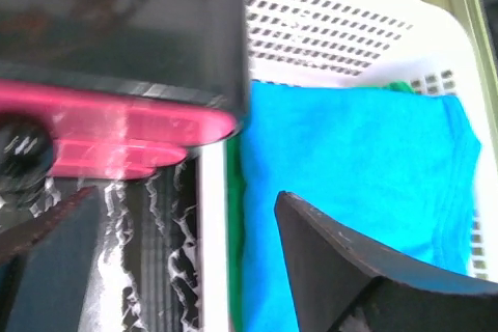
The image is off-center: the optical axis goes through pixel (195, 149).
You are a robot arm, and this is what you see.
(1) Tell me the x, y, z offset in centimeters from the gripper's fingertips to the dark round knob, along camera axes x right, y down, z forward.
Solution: -6.2, -2.2, -0.7
